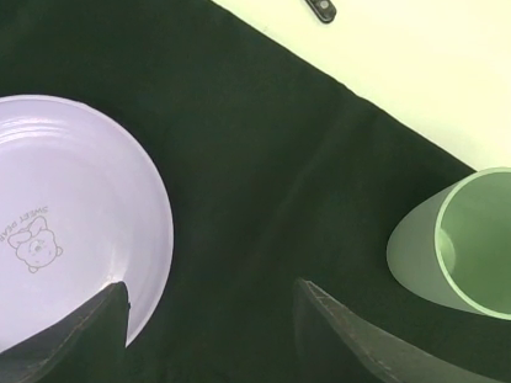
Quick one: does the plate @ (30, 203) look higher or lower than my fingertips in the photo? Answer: higher
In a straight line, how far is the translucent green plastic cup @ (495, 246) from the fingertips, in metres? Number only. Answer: 0.240
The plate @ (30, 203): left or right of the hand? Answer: left
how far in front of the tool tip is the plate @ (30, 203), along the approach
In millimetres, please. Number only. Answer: 154
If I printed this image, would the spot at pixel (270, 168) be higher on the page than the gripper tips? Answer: yes
